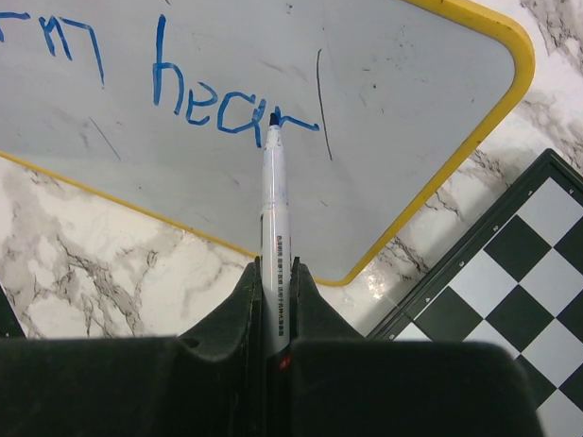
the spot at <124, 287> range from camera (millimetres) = 297
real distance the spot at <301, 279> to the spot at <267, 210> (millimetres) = 25
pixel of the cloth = no cloth visible
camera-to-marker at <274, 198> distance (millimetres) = 119
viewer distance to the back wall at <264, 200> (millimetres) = not in view
